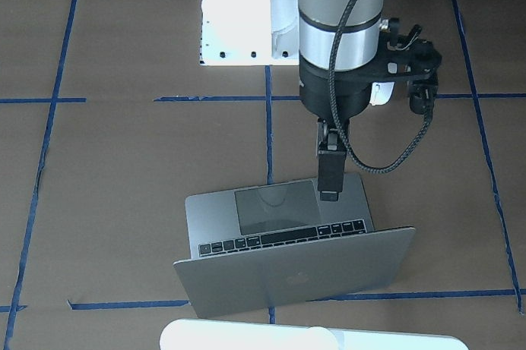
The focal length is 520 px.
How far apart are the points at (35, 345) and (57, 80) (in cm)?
50.8
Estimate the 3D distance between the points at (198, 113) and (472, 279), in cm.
57.2
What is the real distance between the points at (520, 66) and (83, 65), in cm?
86.4
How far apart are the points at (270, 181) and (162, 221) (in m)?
0.197
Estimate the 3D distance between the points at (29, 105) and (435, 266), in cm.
78.8
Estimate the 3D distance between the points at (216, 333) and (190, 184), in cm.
50.1
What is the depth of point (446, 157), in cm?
96.3
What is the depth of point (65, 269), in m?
0.842
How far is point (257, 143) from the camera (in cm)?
95.8
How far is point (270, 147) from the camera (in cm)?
95.6
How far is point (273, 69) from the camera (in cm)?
102.6
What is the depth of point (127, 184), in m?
0.914
